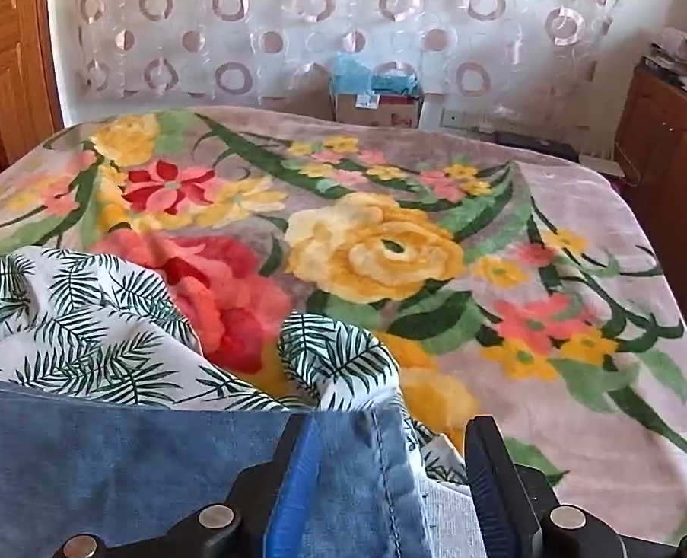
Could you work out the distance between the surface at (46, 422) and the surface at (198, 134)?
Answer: around 38 inches
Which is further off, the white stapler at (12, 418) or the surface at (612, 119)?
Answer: not in this picture
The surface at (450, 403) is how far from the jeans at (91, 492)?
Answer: around 17 inches
